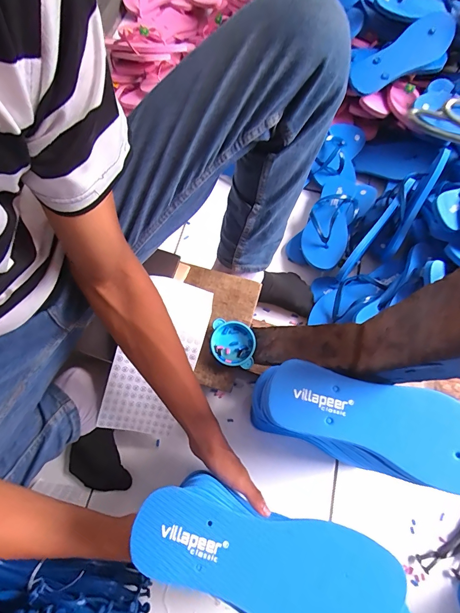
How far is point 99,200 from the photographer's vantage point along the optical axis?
286 millimetres

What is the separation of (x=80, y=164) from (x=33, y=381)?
0.930ft

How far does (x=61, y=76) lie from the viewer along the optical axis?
0.195 meters

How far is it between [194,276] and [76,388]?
0.859 feet

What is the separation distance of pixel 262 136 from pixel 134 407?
0.436 metres

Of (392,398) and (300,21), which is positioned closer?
(300,21)

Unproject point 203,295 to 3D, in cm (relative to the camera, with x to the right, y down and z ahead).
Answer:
(-4.6, -1.9, 57.2)

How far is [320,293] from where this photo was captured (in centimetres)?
69.5

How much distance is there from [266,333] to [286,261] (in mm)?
244

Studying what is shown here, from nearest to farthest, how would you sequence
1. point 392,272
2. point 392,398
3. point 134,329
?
point 392,398
point 134,329
point 392,272

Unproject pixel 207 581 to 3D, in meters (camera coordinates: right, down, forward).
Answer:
(-0.020, 0.243, 0.298)

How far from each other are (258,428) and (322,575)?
30.8cm

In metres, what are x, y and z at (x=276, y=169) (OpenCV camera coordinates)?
(0.058, -0.170, 0.419)

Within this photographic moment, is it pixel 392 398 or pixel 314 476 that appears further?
pixel 314 476

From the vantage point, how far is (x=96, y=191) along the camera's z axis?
27.8cm

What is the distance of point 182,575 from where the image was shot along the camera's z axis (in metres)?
0.298

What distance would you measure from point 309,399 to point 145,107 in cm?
35.6

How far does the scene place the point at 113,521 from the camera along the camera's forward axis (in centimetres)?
42.1

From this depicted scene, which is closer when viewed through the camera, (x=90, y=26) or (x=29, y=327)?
(x=90, y=26)

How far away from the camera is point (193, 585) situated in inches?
11.66

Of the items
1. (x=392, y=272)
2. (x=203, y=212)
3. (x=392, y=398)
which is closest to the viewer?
(x=392, y=398)

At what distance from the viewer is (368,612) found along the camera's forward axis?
0.289 metres

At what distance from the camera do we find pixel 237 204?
498 millimetres
